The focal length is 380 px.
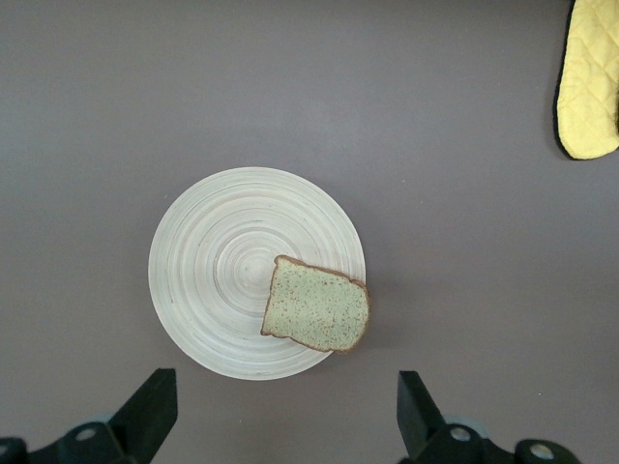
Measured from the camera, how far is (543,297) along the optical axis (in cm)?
54.4

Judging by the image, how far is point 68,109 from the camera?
0.526 m

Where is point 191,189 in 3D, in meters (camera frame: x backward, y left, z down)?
(-0.500, 0.162, -0.062)

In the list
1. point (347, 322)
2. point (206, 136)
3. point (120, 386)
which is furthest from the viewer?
point (120, 386)

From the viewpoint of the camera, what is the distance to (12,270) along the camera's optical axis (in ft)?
1.813

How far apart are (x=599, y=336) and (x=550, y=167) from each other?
0.262 meters

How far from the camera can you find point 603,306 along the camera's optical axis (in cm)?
54.3

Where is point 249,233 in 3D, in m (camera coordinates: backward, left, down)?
(-0.534, 0.090, -0.004)

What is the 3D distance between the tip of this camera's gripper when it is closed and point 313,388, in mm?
439

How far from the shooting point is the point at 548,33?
507mm

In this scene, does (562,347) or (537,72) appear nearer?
(537,72)

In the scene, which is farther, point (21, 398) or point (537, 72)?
point (21, 398)

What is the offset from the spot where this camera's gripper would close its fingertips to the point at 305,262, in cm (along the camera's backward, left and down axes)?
(-37.1, 0.0, -2.5)

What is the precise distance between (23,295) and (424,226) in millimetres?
602

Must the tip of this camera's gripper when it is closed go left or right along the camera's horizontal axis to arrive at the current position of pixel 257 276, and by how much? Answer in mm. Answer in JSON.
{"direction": "left", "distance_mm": 69}

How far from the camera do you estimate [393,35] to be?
510 mm

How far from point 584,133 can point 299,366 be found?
0.505 m

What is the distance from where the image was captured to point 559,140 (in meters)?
0.520

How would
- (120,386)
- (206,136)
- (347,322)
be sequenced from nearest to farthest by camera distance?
(347,322) < (206,136) < (120,386)

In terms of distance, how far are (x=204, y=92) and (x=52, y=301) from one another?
384mm

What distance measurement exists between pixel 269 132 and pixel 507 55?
345 mm

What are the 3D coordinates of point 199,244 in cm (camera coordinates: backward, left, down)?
(-53.0, 16.0, 1.1)

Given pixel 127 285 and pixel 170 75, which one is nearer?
pixel 170 75

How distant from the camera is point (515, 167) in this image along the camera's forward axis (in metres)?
0.526

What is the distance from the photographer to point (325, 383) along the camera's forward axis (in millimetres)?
568

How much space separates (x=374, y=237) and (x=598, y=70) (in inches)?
14.56

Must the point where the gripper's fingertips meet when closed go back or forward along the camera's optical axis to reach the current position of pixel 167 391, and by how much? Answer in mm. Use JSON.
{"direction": "back", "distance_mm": 22}
